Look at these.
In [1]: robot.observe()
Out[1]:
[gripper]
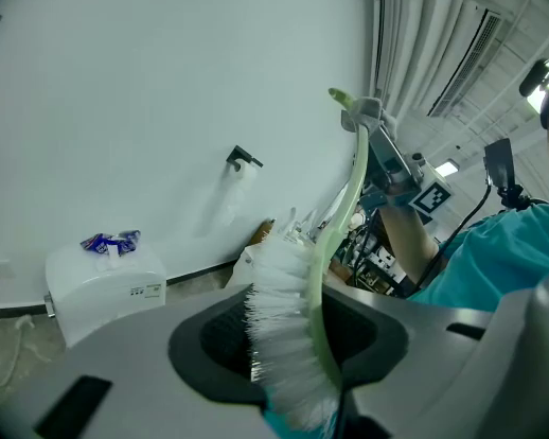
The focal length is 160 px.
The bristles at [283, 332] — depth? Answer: 92 millimetres
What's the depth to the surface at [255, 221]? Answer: 1558 millimetres
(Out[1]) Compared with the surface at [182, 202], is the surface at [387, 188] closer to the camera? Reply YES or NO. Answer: YES
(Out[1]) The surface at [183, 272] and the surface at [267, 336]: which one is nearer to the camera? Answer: the surface at [267, 336]
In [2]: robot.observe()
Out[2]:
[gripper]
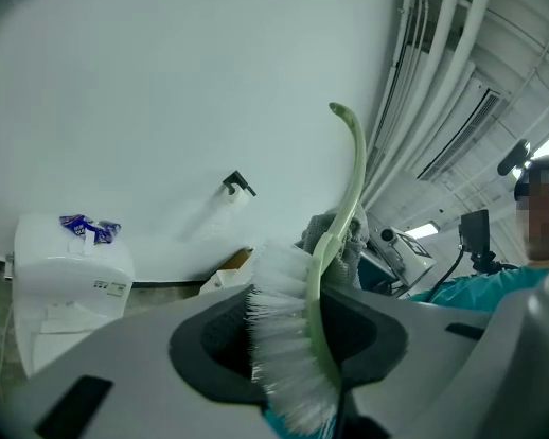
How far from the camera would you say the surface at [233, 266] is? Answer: 1613 millimetres
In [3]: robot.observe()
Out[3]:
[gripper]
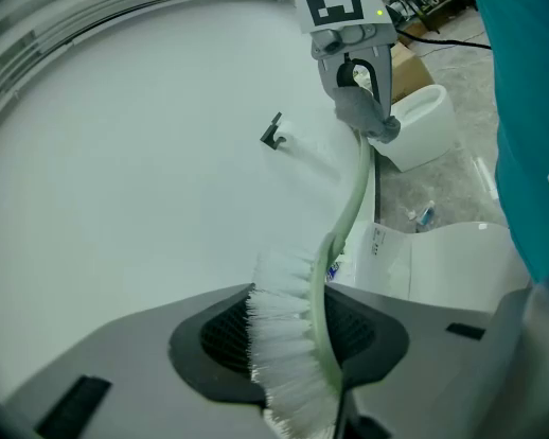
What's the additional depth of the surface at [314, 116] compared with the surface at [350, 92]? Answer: 888 millimetres
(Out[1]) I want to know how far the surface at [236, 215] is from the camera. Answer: 1229 millimetres
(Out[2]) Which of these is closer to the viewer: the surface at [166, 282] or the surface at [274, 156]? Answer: the surface at [274, 156]
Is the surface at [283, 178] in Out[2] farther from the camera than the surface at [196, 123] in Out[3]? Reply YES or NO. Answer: YES
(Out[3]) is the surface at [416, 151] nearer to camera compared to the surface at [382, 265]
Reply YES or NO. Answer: NO
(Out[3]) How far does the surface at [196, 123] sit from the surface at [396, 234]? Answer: 1058 millimetres
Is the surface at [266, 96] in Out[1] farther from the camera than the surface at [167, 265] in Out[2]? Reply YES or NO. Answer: NO
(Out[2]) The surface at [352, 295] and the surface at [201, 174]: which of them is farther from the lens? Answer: the surface at [201, 174]
